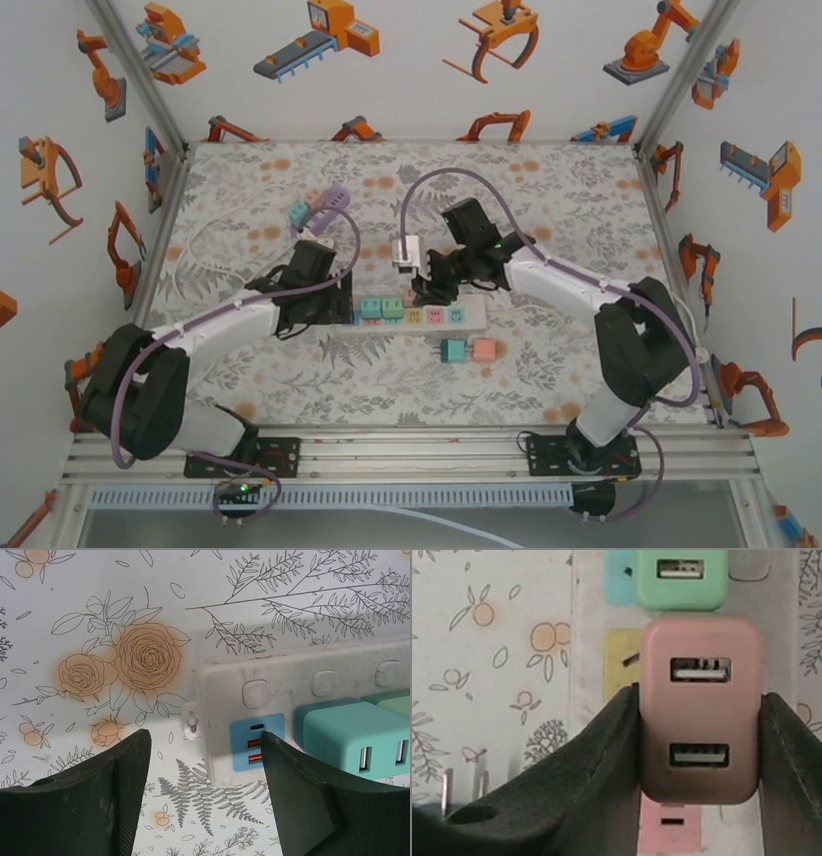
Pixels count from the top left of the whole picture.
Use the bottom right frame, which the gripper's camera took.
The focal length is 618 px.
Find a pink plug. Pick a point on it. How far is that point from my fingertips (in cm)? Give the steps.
Where the fingertips would meet: at (701, 705), depth ≈ 14.9 cm
Pink plug: at (699, 699), depth ≈ 12.8 cm
Ahead = object depth − fingertip depth = 12.8 − 14.9 = -2.1 cm
Right of the fingertips ≈ 0.0 cm
Down from the fingertips ≈ -0.4 cm
Straight-line distance = √(ahead² + right² + down²) = √((-2.1)² + 0.0² + (-0.4)²) = 2.1 cm
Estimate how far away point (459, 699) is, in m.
0.23
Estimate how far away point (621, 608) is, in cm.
20.8
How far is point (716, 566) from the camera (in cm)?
16.5
